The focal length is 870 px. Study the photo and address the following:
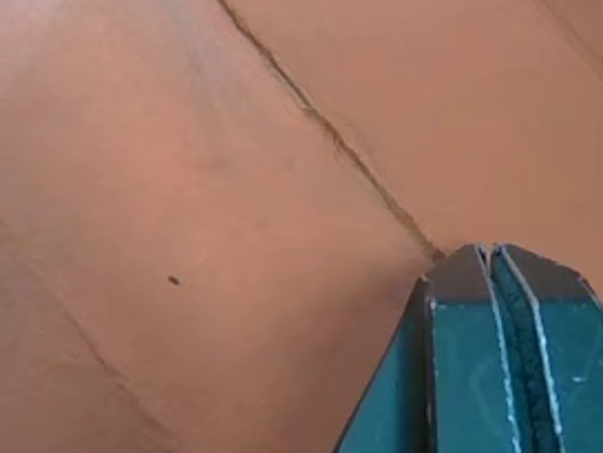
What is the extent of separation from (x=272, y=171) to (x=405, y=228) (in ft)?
0.057

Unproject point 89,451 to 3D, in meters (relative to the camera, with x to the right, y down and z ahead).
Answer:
(-0.020, 0.022, 0.088)

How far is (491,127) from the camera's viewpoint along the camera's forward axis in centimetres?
11.9

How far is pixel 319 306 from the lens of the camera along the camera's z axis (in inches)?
3.78

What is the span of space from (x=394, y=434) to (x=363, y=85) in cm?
6.0

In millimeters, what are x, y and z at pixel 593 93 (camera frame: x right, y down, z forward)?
(45, -20, 129)

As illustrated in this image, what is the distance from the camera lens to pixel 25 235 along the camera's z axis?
9.8cm

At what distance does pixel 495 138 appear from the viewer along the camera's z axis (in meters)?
0.118

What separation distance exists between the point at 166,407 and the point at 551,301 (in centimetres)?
4.0

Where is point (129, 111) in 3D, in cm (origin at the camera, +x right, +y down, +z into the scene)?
(-2.0, -1.4, 10.8)

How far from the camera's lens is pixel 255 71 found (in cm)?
11.5

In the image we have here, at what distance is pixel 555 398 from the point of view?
0.065 m

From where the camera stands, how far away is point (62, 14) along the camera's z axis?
113 millimetres

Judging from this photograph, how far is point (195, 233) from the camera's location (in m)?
0.101

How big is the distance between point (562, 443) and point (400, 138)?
0.194 feet

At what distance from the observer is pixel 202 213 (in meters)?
0.103

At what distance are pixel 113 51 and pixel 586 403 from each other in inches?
2.92

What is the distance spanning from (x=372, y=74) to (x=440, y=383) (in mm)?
60
